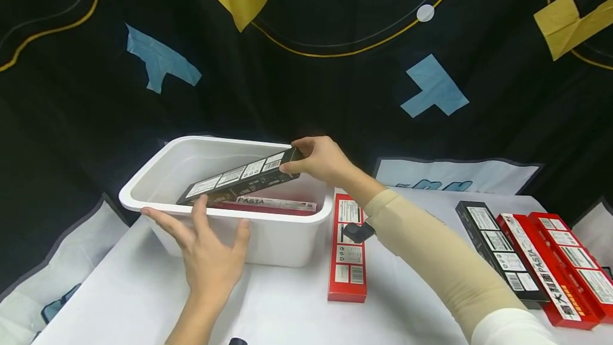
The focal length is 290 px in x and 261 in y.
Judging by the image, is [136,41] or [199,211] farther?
[136,41]

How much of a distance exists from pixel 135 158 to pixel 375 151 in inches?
20.02

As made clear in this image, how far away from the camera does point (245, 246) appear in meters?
0.44

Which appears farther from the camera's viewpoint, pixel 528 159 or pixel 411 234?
pixel 528 159

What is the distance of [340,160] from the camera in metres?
0.45

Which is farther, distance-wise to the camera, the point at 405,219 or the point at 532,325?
the point at 405,219

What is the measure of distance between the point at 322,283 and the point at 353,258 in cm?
7.7

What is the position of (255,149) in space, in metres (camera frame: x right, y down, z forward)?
(-0.101, -0.051, 0.597)

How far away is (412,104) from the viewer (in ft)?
1.89

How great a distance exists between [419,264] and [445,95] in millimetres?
384

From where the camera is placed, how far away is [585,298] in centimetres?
49.5

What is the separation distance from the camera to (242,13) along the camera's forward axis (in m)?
0.54

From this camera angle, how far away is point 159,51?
56.8 centimetres

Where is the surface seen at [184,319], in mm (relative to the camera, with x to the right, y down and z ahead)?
(-157, 214, 401)

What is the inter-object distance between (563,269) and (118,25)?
94.2 centimetres

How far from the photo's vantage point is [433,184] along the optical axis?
773mm

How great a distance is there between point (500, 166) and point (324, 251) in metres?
0.51

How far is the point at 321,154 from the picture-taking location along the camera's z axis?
46.9cm

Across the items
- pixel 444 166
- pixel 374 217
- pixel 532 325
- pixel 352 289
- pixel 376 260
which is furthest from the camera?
pixel 444 166

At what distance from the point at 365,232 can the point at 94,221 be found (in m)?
0.48

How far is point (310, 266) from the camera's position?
581 millimetres

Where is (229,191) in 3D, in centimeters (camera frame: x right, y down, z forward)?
(-14.5, 4.1, 57.4)

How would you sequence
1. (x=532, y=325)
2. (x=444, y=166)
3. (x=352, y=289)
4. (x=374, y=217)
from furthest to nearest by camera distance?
1. (x=444, y=166)
2. (x=352, y=289)
3. (x=374, y=217)
4. (x=532, y=325)
